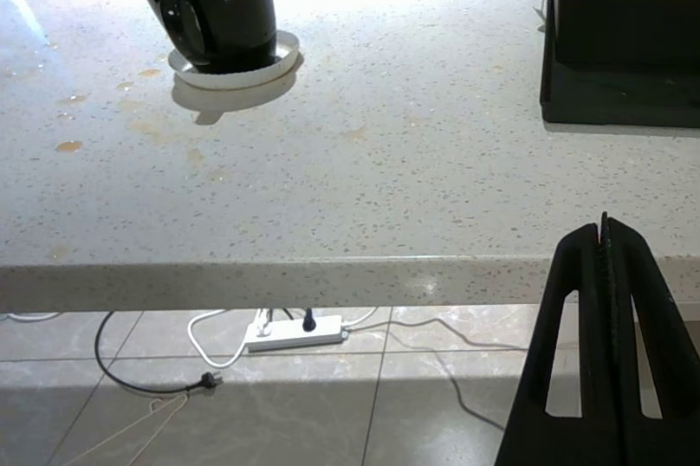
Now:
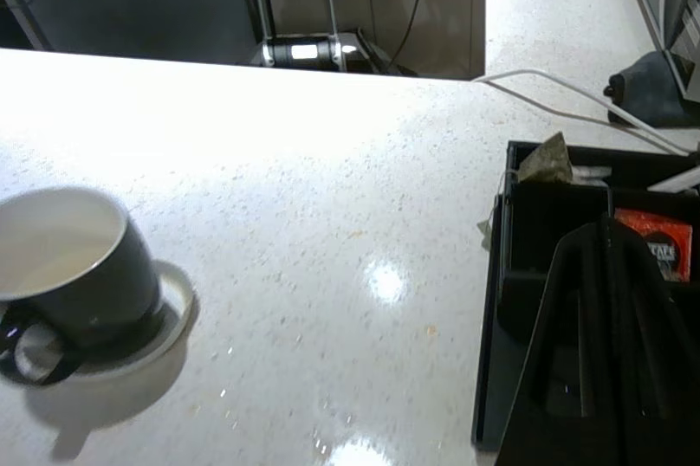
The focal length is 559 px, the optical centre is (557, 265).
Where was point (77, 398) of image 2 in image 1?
[212, 99]
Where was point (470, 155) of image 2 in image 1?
out of view
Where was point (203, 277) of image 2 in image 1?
[304, 45]
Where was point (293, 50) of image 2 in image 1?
hidden
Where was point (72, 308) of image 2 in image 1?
out of view
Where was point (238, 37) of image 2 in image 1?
hidden
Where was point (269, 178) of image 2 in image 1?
[353, 3]
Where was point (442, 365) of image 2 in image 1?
[509, 82]
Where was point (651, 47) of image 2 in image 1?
out of view
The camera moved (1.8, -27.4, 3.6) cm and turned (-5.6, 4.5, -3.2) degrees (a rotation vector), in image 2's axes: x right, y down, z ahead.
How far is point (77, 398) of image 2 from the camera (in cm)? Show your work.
Match in image 1: (212, 99)
Lens distortion: too large to triangulate
Estimated depth ≈ 36.0 cm
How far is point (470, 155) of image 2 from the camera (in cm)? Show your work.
Match in image 1: out of view, so can't triangulate
Estimated depth ≈ 56.7 cm
